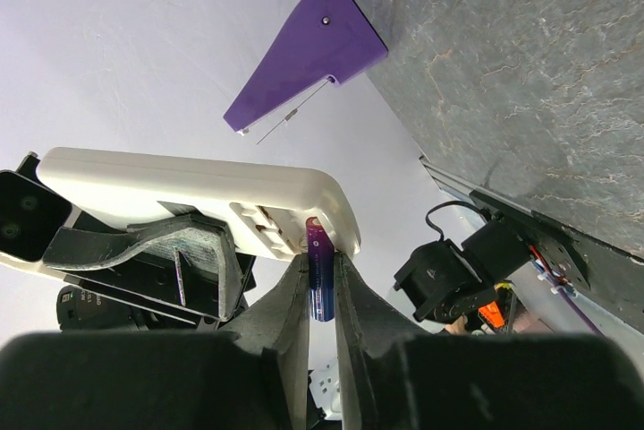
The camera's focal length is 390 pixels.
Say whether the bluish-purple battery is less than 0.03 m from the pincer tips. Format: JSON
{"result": true}

